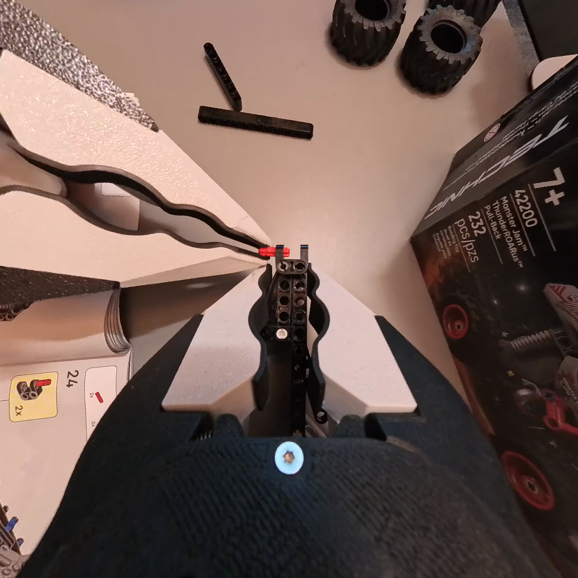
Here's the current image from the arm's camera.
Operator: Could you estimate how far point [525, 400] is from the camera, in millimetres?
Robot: 131 mm.
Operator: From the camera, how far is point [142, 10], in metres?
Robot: 0.193 m.
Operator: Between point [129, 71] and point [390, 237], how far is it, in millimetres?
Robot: 237 mm.
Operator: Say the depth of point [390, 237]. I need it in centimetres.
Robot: 18.7 cm.
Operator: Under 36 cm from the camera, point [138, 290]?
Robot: Yes.
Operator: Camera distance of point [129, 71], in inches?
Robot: 7.3 in.
